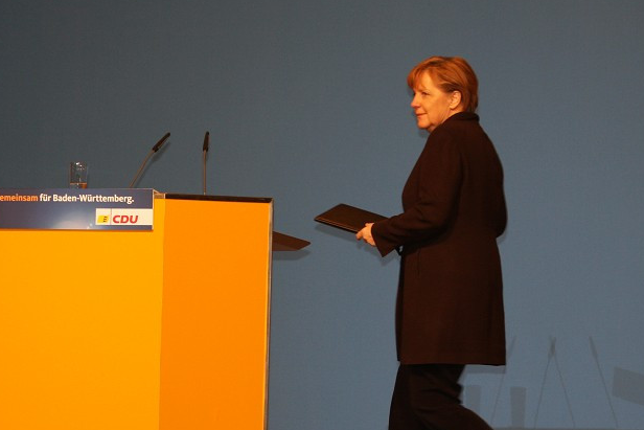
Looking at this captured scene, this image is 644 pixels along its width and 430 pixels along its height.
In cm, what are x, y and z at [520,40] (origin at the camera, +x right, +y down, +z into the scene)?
(88, -77, 962)

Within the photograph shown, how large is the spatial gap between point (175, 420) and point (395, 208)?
3.45m

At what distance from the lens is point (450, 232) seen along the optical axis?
23.1ft

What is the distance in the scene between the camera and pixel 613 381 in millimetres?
9359

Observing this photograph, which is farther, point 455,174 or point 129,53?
point 129,53

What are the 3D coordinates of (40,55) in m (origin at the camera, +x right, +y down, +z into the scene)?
(-1.32, -0.75, 10.17)

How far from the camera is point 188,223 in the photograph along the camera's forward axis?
6509 millimetres

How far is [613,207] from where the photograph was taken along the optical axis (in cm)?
942

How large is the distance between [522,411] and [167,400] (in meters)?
3.38

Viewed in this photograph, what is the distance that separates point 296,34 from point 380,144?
0.65 metres

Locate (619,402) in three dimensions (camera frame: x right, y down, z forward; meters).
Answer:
(1.28, 0.81, 9.35)

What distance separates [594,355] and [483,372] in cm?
50

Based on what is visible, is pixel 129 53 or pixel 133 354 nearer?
pixel 133 354

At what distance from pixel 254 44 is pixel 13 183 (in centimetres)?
132

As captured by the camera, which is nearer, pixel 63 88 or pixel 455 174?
pixel 455 174

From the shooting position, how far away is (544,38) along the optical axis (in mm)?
9603

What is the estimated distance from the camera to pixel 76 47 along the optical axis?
10.1 m

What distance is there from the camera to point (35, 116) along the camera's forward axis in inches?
400

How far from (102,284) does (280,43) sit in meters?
3.57

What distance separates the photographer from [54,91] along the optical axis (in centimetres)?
1014

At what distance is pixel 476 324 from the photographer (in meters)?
6.93
